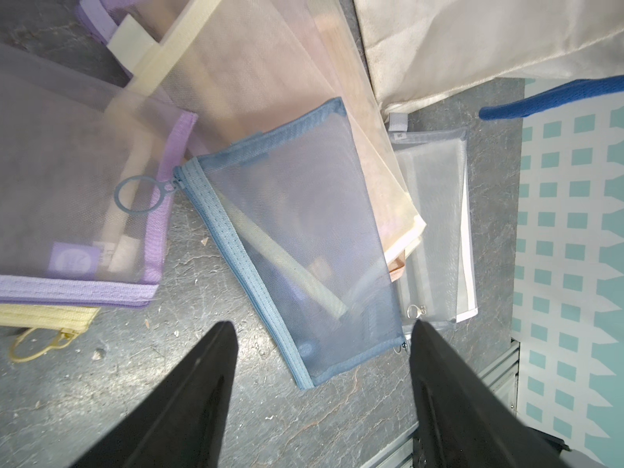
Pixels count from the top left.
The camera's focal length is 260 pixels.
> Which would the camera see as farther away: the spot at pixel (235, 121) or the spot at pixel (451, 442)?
The spot at pixel (235, 121).
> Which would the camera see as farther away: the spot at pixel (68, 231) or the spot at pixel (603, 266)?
The spot at pixel (603, 266).
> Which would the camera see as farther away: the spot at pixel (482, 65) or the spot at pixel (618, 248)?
The spot at pixel (618, 248).
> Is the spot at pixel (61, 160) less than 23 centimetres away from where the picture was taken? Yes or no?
Yes.
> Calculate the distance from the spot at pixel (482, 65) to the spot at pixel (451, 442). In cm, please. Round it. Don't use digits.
Twenty-six centimetres.
